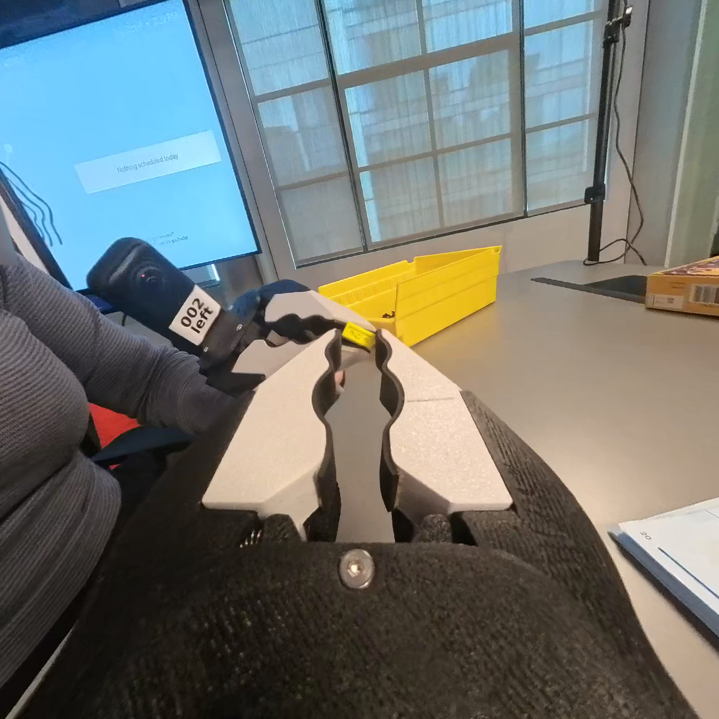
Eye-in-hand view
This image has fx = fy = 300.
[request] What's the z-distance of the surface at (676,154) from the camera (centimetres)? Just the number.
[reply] 233.7
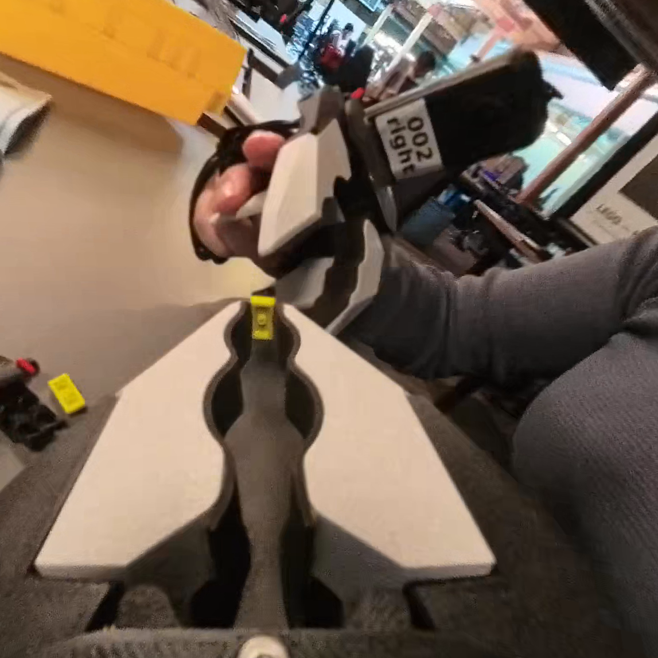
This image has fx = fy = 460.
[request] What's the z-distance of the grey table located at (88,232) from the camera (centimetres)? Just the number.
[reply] 27.1
